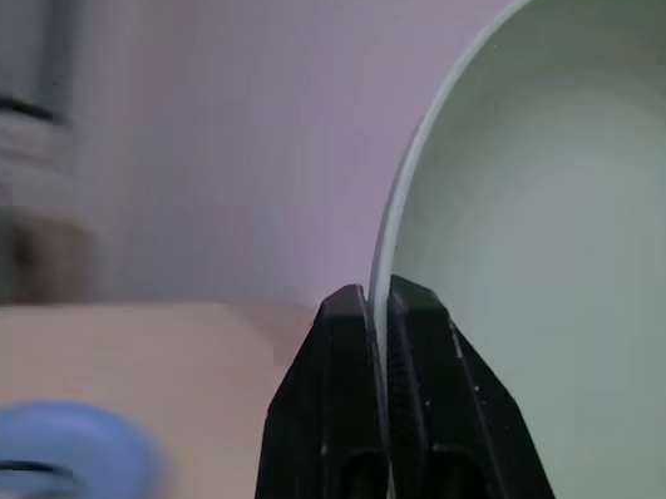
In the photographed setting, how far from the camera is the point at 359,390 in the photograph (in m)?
0.064

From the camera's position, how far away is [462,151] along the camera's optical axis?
113mm

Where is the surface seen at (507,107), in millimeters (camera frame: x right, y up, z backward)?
(41, 34, -119)

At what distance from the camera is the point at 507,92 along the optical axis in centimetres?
11.7

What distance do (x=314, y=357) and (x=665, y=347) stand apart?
0.418 ft

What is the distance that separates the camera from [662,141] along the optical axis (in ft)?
0.477

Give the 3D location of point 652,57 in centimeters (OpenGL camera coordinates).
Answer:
(8.7, 5.3, -13.7)

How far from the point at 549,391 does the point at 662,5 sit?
0.329 feet

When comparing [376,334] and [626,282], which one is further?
[626,282]

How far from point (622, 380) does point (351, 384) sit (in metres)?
0.111

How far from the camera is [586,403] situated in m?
0.134

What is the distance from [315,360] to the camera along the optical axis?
69 mm

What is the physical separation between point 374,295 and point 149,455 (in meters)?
0.450

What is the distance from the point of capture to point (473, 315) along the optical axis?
11.8 cm

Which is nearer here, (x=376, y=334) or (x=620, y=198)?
(x=376, y=334)

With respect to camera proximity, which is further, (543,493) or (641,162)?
(641,162)

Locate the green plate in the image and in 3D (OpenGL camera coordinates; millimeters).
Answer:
(561, 278), at (59, -8, -129)

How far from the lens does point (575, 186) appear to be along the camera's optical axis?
13.1 centimetres
